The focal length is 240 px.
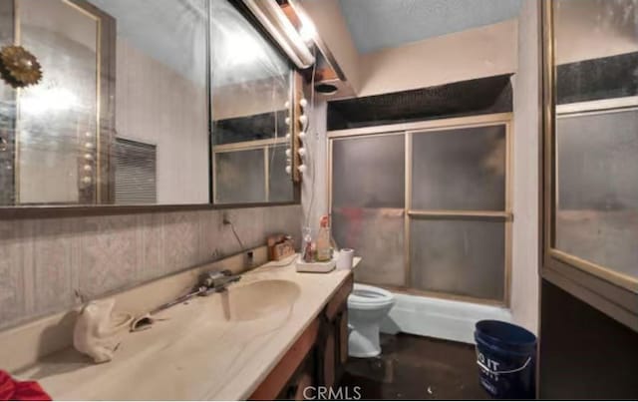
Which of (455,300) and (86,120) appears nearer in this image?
(86,120)

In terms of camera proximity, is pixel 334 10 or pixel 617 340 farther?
pixel 334 10

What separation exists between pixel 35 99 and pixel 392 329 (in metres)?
2.29

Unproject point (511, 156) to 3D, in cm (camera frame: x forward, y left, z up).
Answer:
(177, -140, 32)

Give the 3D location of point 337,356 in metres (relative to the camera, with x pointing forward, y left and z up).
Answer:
(1.22, -0.09, -0.78)

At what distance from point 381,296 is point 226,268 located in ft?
3.76

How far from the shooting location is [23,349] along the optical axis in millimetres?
545

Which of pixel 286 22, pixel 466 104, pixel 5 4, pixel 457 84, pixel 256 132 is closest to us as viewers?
pixel 5 4

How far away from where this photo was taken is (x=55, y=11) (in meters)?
0.64

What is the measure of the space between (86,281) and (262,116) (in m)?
1.20

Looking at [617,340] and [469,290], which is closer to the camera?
[617,340]

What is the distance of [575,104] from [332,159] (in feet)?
5.71

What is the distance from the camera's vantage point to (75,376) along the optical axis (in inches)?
20.3

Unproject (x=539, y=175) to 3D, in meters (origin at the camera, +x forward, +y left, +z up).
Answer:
(0.76, -0.69, 0.08)

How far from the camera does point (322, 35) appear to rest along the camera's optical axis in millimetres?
1330

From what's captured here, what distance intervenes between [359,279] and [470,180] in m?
1.24

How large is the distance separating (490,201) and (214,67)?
6.64 ft

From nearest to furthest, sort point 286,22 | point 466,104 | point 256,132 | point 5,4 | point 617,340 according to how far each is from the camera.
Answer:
1. point 5,4
2. point 617,340
3. point 286,22
4. point 256,132
5. point 466,104

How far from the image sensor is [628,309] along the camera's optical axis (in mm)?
441

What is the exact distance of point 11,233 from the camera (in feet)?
1.80

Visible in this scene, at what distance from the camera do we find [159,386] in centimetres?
49

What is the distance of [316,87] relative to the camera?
1953 millimetres

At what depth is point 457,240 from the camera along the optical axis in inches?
76.7
